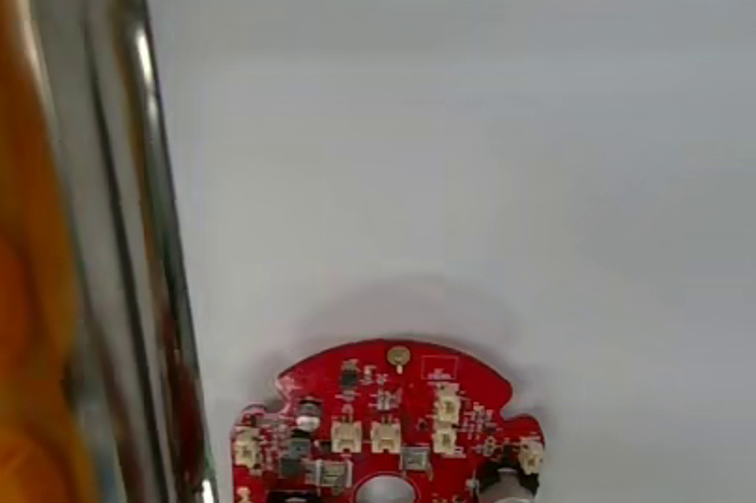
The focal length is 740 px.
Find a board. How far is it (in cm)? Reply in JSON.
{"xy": [386, 464], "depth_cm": 21.6}
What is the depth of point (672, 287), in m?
0.215
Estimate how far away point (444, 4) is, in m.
0.185
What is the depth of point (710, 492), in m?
0.241
